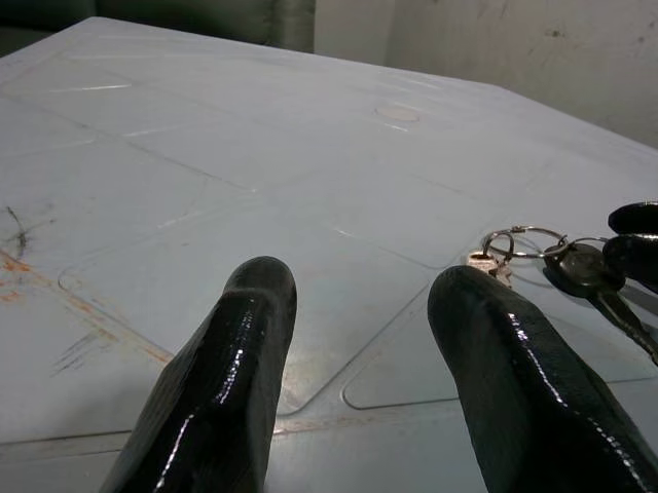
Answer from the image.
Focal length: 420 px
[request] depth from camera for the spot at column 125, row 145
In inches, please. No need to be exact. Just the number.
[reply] 11
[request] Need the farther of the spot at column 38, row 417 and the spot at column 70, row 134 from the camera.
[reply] spot at column 70, row 134
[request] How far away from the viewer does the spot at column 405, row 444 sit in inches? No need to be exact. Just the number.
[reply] 5
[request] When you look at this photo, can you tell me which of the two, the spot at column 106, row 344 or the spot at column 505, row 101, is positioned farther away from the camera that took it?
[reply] spot at column 505, row 101
